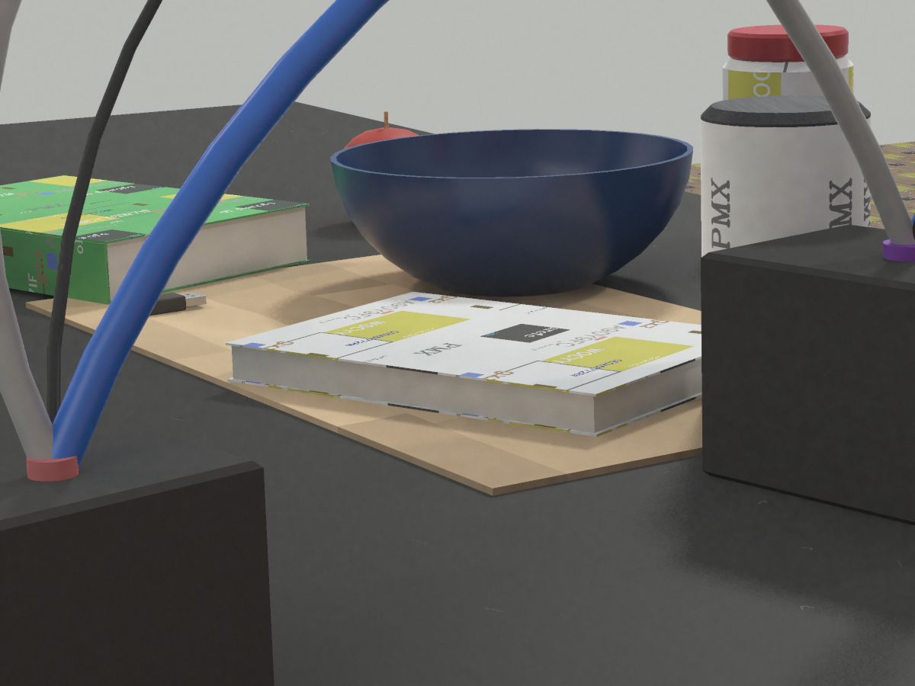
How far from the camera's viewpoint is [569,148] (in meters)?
1.33

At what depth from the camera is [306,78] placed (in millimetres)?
668

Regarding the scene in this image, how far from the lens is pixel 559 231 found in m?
1.17

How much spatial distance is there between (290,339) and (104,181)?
42.0 cm

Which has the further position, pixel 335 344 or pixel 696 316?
pixel 696 316

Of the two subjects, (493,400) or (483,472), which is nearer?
(483,472)

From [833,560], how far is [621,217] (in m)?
0.42

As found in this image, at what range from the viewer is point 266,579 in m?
0.65

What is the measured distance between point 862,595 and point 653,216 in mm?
475

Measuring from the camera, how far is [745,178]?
3.055 feet

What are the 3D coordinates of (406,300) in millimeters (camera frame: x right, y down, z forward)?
(-24, -20, 1131)

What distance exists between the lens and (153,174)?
1.71m

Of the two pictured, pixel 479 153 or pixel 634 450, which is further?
pixel 479 153

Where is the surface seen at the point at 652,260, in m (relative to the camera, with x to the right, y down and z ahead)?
(0.106, -0.045, 1.326)

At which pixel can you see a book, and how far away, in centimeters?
(484, 361), 99.9 centimeters

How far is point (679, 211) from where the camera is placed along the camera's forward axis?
148.6 cm

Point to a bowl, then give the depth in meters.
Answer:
[513, 213], 1.164 meters

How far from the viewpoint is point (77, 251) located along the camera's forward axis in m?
1.24
